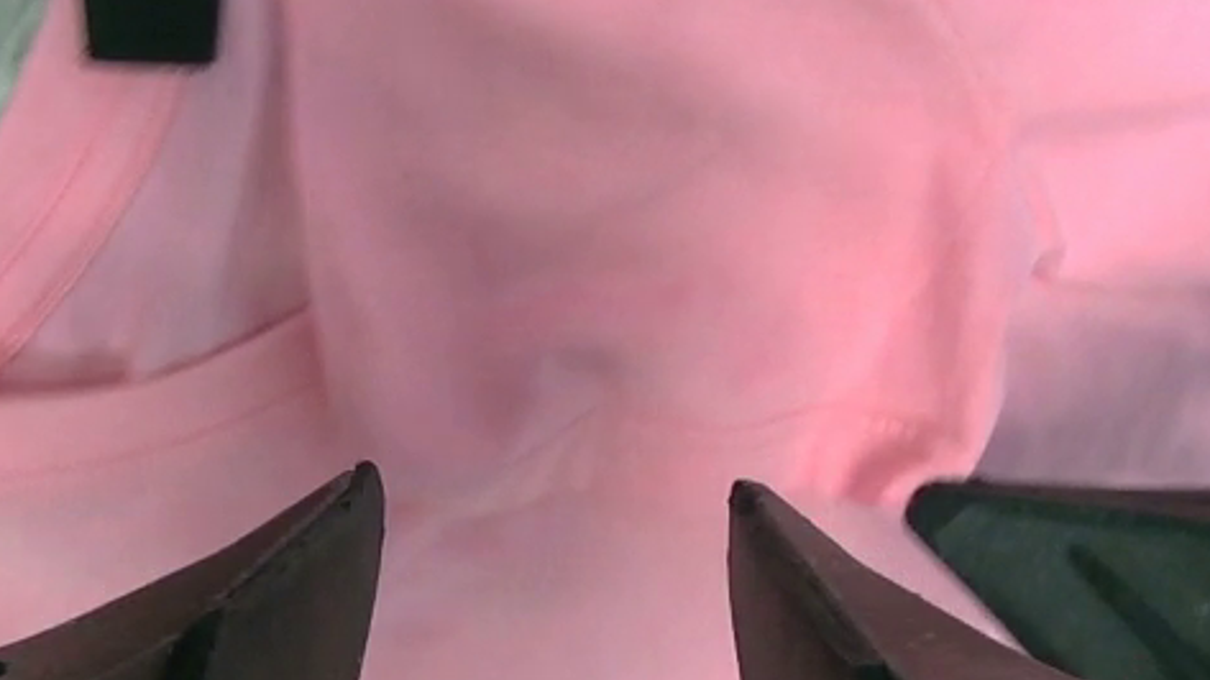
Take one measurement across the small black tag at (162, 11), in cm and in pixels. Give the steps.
Physical span ≈ 1.9 cm
Opposite edges: (86, 9), (219, 14)
Span in the image = √((219 - 86)² + (14 - 9)²) = 133 px
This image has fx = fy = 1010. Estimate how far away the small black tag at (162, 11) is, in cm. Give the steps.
Distance = focal length · physical span / span in the image = 1010 · 1.9 / 133 = 14.4 cm
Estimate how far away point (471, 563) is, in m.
0.232
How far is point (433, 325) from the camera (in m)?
0.202
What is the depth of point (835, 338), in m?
0.241
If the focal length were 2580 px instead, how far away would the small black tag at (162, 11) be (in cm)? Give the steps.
Distance = focal length · physical span / span in the image = 2580 · 1.9 / 133 = 36.9 cm
